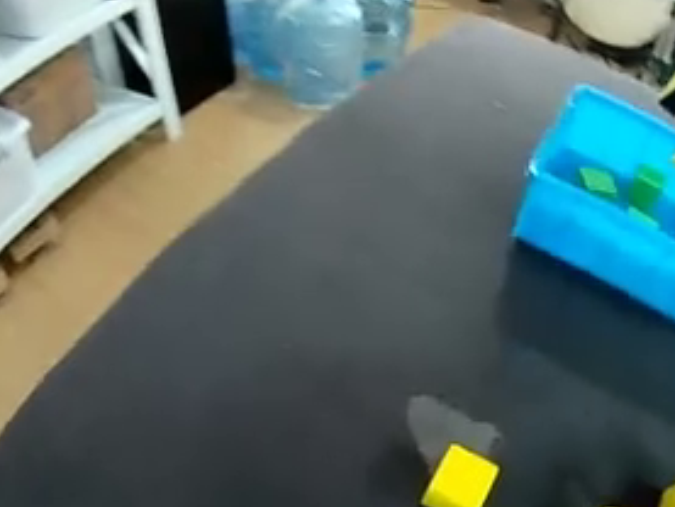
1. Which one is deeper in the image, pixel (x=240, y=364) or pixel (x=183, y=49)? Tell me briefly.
Of pixel (x=183, y=49) and pixel (x=240, y=364), the one farther from the camera is pixel (x=183, y=49).
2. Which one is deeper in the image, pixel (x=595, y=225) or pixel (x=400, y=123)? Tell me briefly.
Of pixel (x=400, y=123) and pixel (x=595, y=225), the one farther from the camera is pixel (x=400, y=123).
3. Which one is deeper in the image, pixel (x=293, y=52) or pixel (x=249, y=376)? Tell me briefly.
Of pixel (x=249, y=376) and pixel (x=293, y=52), the one farther from the camera is pixel (x=293, y=52).
